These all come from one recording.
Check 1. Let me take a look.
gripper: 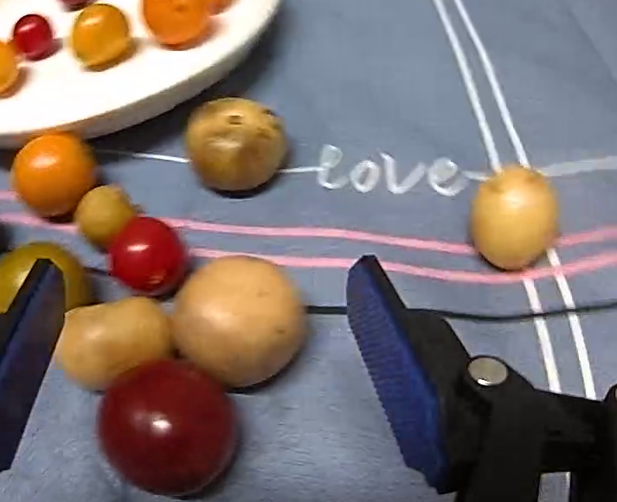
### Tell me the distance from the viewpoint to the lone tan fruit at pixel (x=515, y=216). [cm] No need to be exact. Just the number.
19

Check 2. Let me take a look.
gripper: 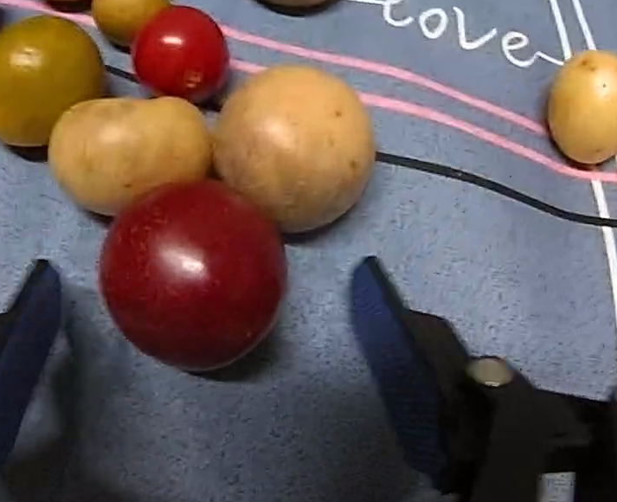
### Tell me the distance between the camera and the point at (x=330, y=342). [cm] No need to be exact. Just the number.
13

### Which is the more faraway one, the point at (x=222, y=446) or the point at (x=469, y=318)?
point at (x=469, y=318)

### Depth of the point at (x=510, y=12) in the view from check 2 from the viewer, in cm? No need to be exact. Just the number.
20

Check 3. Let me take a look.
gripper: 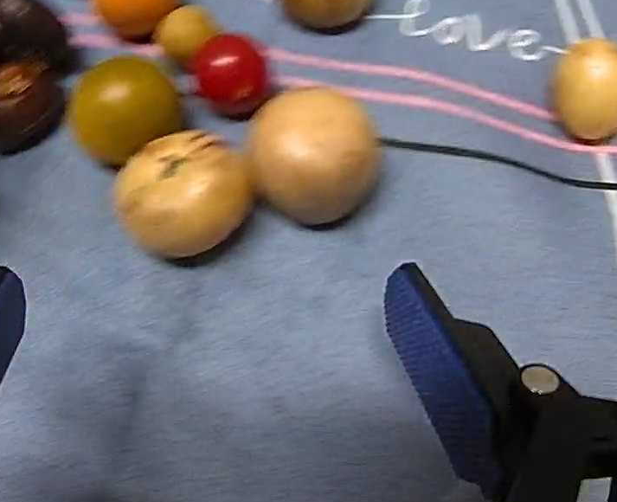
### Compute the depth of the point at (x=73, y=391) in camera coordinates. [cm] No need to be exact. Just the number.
14

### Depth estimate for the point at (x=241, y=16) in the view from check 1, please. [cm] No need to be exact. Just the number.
31

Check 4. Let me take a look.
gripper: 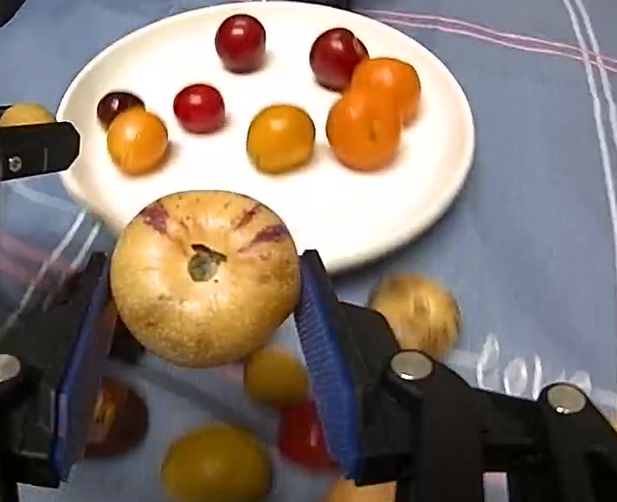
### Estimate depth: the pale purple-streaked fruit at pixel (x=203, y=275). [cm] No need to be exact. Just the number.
10

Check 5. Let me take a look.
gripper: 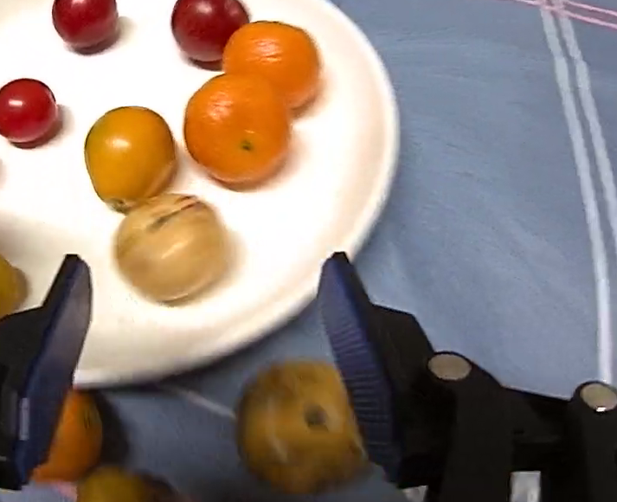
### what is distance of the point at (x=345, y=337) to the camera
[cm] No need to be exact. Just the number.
11

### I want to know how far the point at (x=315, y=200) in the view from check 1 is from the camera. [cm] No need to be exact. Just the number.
23

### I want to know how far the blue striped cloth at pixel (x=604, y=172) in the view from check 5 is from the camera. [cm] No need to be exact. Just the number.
24

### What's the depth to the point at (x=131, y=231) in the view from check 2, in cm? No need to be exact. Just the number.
11

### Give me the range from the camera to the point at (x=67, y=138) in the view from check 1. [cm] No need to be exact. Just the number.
22

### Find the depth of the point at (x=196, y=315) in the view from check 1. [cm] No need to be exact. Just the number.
16

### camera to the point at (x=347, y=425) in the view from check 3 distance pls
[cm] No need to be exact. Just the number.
14

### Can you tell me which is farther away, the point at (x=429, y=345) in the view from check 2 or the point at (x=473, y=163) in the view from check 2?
point at (x=473, y=163) in the view from check 2

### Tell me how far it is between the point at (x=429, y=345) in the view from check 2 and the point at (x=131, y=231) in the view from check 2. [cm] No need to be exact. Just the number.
6

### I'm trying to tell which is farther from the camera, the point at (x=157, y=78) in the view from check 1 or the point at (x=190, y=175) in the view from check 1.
point at (x=157, y=78) in the view from check 1

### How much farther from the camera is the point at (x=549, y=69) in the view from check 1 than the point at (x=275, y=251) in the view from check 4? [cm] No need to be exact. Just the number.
15

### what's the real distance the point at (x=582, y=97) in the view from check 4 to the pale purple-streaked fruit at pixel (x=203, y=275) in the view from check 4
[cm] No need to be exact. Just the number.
36

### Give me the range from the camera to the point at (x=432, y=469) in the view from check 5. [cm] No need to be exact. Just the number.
8

